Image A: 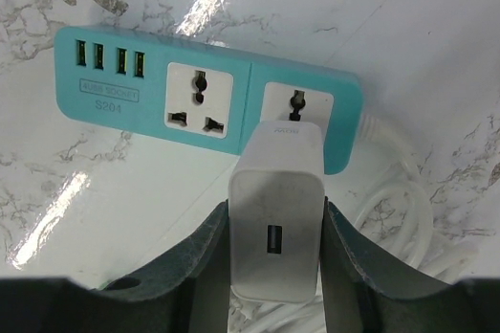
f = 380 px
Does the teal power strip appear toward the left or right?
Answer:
Left
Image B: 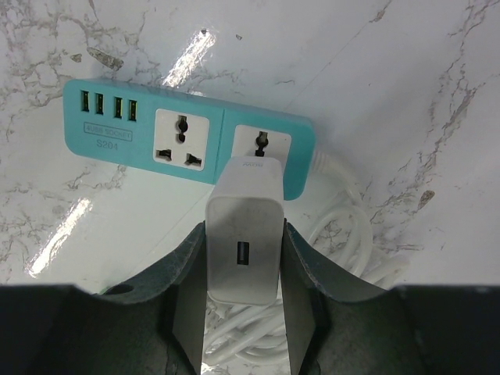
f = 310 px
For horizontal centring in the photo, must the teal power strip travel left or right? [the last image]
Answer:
Right
